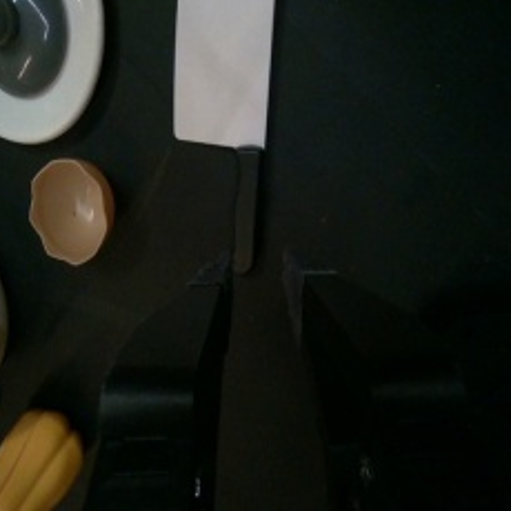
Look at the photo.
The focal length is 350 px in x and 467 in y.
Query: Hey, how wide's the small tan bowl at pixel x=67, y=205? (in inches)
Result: Roughly 1.8 in.
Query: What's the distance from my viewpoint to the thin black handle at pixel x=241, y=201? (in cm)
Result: Roughly 20.3 cm.
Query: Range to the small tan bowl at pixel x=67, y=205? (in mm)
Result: Roughly 199 mm.
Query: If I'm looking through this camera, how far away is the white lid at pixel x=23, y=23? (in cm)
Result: Roughly 18.4 cm.
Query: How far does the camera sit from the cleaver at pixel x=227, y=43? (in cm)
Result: Roughly 19.1 cm.
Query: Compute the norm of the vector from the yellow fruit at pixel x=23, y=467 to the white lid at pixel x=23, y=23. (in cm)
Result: Roughly 19.5 cm.
